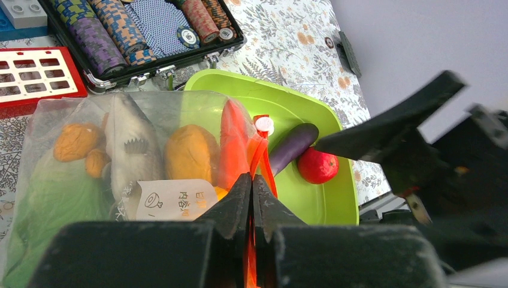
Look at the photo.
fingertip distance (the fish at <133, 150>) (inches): 4.0
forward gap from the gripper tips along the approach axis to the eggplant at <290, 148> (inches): 9.1
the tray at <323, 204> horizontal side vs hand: right
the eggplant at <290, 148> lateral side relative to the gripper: right
